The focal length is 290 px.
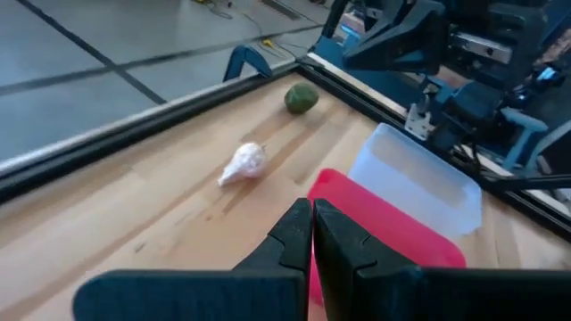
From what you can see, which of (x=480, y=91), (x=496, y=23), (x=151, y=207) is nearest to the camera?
(x=496, y=23)

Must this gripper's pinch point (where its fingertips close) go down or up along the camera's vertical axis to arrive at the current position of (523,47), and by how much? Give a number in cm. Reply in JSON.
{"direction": "up", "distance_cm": 9.9}

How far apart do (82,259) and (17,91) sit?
1.776 meters

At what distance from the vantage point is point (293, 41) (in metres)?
3.615

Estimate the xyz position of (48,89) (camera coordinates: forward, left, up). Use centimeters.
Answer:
(154.7, 129.2, 39.8)

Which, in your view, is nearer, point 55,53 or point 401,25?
point 401,25

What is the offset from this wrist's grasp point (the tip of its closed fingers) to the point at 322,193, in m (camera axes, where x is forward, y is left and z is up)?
(0.214, -0.029, -0.014)

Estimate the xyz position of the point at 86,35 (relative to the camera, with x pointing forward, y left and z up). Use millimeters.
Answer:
(2057, 1449, 921)

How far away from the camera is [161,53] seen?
2260mm

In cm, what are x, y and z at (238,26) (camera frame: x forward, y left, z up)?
(332.8, 56.3, 158.3)

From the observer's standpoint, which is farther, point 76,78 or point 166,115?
point 76,78

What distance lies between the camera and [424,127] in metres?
0.674

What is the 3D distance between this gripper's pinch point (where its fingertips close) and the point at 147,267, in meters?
0.205

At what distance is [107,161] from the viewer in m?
0.310

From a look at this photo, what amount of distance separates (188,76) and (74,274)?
7.118 feet

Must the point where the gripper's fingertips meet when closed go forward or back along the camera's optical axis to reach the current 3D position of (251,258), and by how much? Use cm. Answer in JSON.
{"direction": "back", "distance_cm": 4.7}

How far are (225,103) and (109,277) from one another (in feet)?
1.520

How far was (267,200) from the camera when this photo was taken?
358 mm

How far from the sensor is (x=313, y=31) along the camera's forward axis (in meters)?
4.342

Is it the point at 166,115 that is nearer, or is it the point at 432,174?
the point at 166,115

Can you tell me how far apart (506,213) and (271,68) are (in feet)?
1.818

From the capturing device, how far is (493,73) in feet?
0.722

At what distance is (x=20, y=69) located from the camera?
62.16 inches

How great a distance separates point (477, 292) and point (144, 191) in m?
0.318

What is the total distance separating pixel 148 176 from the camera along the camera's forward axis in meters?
0.316

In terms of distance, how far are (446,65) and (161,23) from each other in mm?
3010

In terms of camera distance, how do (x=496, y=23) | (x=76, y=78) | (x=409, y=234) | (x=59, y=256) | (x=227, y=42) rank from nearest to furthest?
1. (x=496, y=23)
2. (x=59, y=256)
3. (x=409, y=234)
4. (x=76, y=78)
5. (x=227, y=42)
